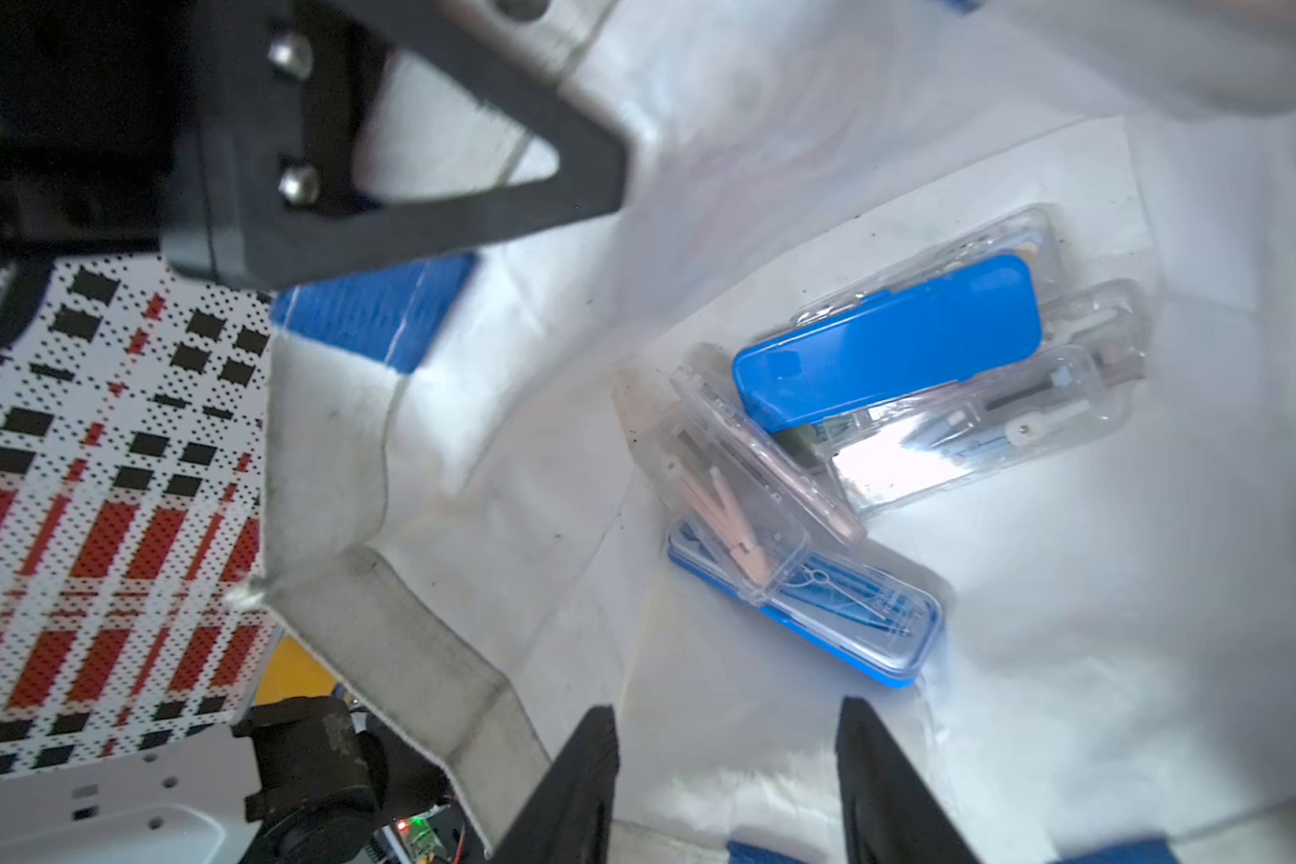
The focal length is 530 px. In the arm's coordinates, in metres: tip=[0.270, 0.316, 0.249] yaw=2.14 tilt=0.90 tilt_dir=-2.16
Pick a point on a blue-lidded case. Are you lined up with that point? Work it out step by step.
Blue-lidded case: at (888, 344)
Spot straight below the gripper: (893, 683)
Offset right in the image ≈ 0.018 m
Offset up in the image ≈ 0.154 m
Image right, in the arm's axes = (cos(yaw), sin(yaw)) = (cos(2.14), sin(2.14)) = (-0.539, 0.842)
Image up, in the arm's axes = (-sin(yaw), cos(yaw)) = (-0.842, -0.539)
Move = offset right × image right + offset up × image up = 0.018 × (-0.539, 0.842) + 0.154 × (-0.842, -0.539) = (-0.139, -0.068) m
Goal = tip + move = (0.270, 0.316) + (-0.139, -0.068) = (0.131, 0.248) m
Distance to move = √((-0.139)² + (-0.068)²) = 0.155 m
Lined up (within 0.02 m)? 0.155 ≥ 0.02, so no
